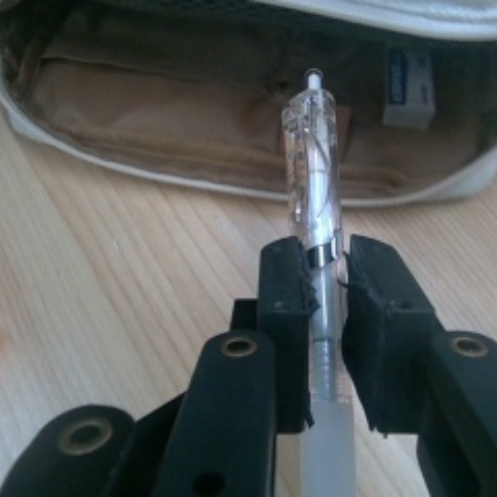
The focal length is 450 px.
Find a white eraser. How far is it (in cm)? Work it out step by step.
Location: (411, 88)
Edges: (387, 87), (431, 90)
Apparent size = √((431 - 387)² + (90 - 87)²) = 44 px
Real size ≈ 1.7 cm
Distance from the camera = focal length · real size / apparent size = 450 · 1.7 / 44 = 17.4 cm
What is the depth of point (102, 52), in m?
0.203
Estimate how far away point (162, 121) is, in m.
0.188
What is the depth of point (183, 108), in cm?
19.0
